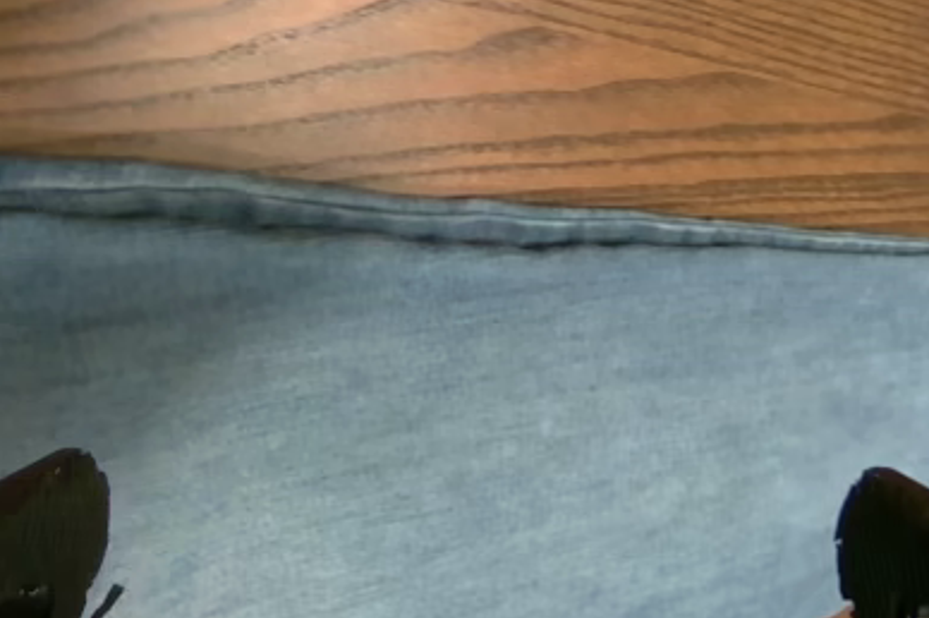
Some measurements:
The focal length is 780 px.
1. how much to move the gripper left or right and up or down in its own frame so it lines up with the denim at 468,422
Left by 0.003 meters / down by 0.110 meters.
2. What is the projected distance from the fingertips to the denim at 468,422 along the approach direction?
Roughly 0.141 meters.
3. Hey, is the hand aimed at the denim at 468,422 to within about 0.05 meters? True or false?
False.
